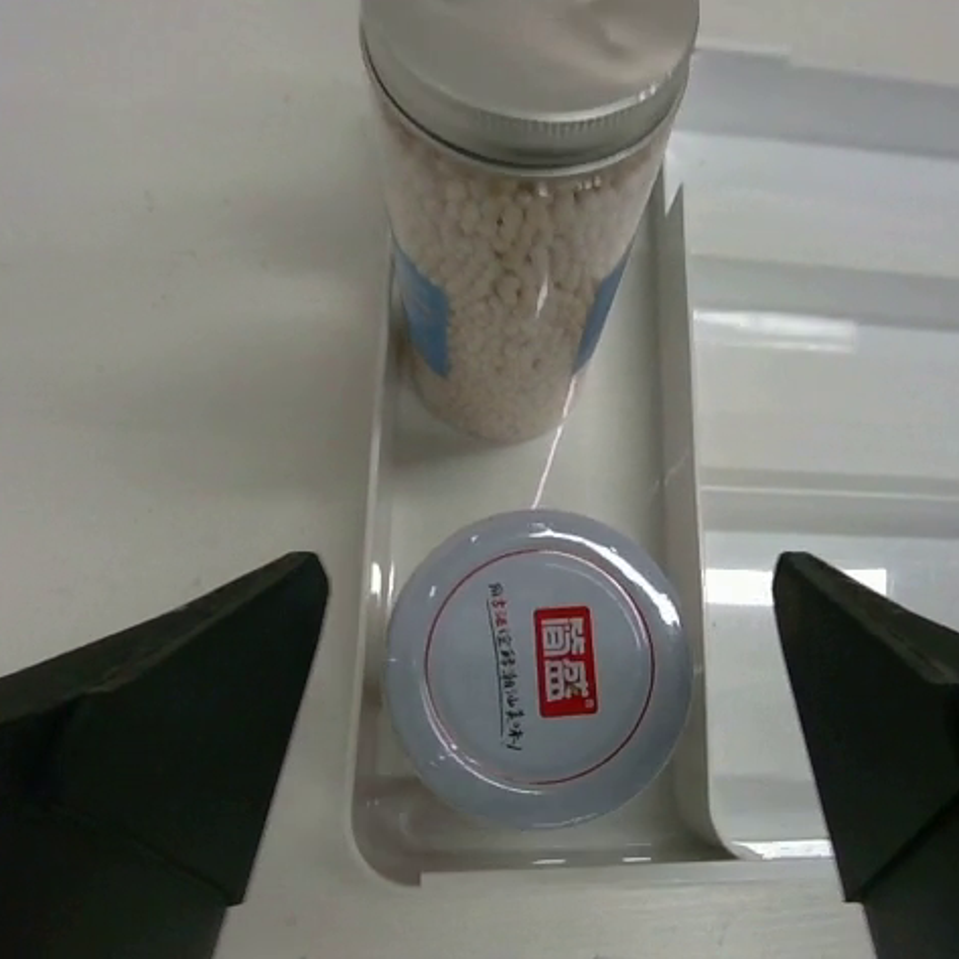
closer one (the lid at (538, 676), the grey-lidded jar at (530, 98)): the grey-lidded jar
